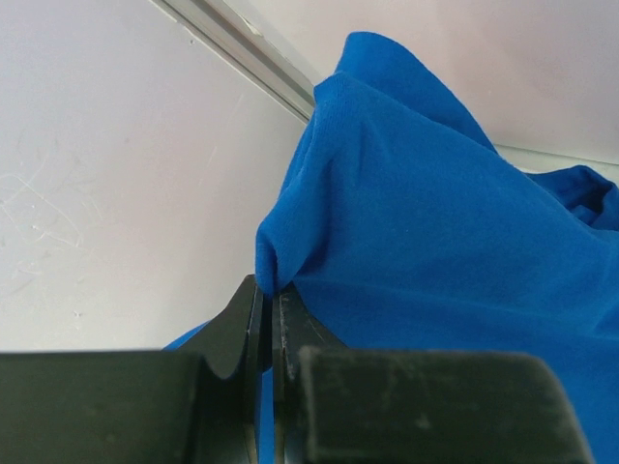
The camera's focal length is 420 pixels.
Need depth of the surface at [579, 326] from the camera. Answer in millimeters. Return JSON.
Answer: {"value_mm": 207}
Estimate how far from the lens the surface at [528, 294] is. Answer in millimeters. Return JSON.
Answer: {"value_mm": 196}
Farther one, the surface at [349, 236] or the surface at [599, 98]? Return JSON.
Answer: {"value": "surface at [599, 98]"}
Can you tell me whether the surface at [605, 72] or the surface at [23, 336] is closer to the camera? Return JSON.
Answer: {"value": "surface at [605, 72]"}
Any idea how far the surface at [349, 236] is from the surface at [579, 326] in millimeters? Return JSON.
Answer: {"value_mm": 136}
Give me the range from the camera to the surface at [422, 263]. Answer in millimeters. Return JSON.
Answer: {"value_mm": 163}
